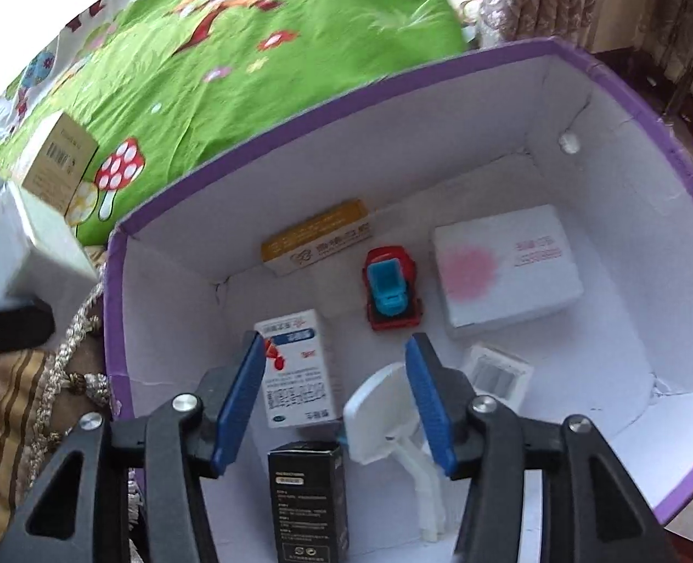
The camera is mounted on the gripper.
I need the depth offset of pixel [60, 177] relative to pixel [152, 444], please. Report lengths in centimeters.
12.3 cm.
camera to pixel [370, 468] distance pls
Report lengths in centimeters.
19.4 cm.
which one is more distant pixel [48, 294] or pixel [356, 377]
Pixel [356, 377].
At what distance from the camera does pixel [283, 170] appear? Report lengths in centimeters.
17.8 cm.
